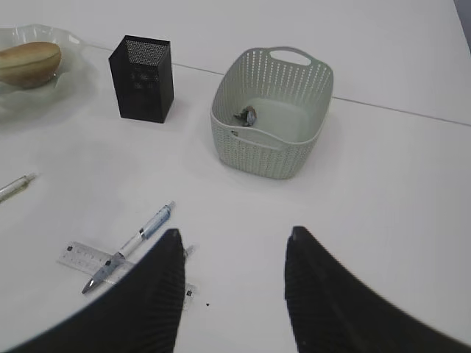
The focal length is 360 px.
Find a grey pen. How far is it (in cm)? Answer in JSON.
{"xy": [151, 227], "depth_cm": 45.1}
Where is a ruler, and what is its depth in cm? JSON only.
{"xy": [82, 257], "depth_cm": 41.6}
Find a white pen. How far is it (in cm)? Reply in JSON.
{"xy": [18, 185], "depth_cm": 48.2}
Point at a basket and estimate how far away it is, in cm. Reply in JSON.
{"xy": [288, 93], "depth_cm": 62.9}
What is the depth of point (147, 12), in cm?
83.3
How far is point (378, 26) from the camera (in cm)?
85.5
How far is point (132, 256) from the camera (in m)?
0.433
